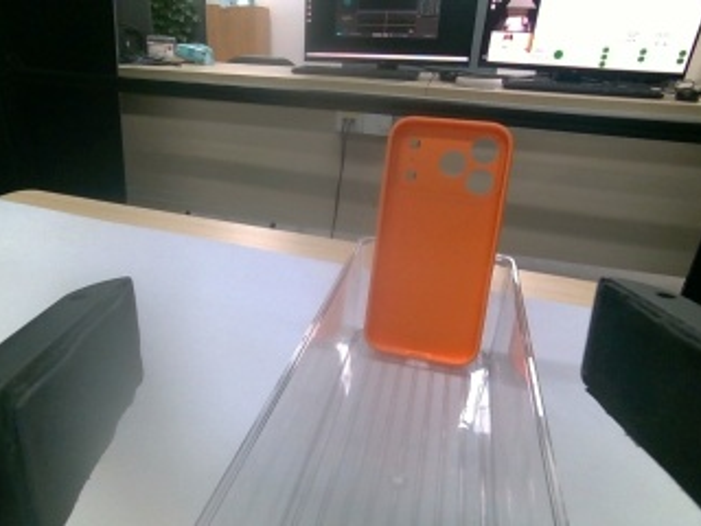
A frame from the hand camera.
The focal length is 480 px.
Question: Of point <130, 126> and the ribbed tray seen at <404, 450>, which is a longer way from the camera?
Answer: Point <130, 126>

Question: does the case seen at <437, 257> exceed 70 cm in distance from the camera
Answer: No

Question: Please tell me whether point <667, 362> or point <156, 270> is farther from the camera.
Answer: Point <156, 270>

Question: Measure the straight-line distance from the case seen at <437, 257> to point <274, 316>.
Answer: 13.0 cm

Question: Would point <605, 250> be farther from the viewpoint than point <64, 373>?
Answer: Yes

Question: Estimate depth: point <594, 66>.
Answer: 156.0 cm

